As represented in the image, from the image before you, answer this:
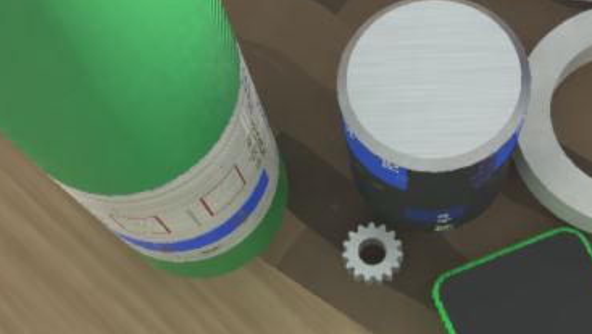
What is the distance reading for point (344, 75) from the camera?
0.413 meters

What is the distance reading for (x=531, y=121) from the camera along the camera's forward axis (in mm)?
488

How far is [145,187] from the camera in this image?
0.355 metres

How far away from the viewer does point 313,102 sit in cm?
52.8

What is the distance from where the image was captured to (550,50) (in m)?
0.497

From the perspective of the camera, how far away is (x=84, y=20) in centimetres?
26.6

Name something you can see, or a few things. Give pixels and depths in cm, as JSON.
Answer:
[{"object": "bottle", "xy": [86, 28], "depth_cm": 26.7}, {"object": "can", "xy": [433, 110], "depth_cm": 40.4}]

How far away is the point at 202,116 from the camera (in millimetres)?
336

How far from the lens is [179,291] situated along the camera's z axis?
1.670 ft
